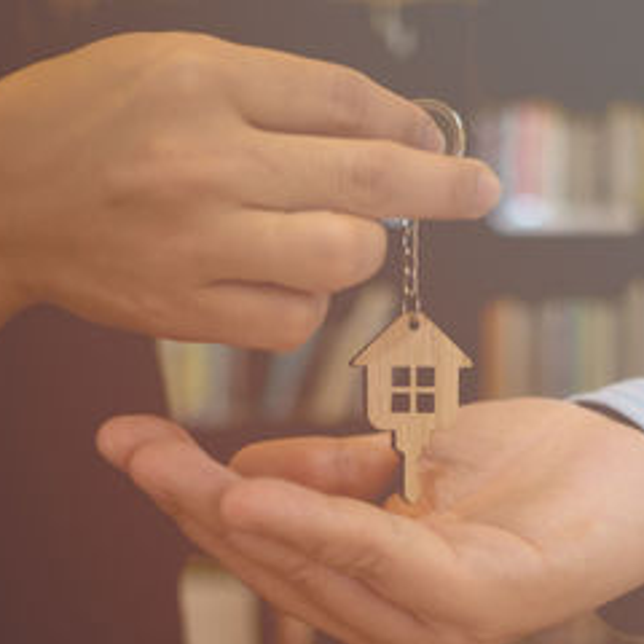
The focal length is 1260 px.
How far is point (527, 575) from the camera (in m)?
0.325
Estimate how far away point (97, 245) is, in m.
0.322
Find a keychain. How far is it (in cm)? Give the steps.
Location: (414, 347)
Edges: (403, 492), (436, 100)
Size in pixels = sqrt((436 - 403)**2 + (492 - 100)**2) = 393 px
True size ~ 10.6 cm
Distance = focal length * true size / size in pixels = 1260 * 10.6 / 393 = 34.0 cm
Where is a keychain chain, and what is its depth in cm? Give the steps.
Location: (411, 224)
Edges: (411, 326), (449, 105)
Size in pixels = sqrt((449 - 411)**2 + (326 - 105)**2) = 224 px
True size ~ 6.2 cm
Distance = focal length * true size / size in pixels = 1260 * 6.2 / 224 = 34.9 cm
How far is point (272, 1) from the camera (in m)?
0.441
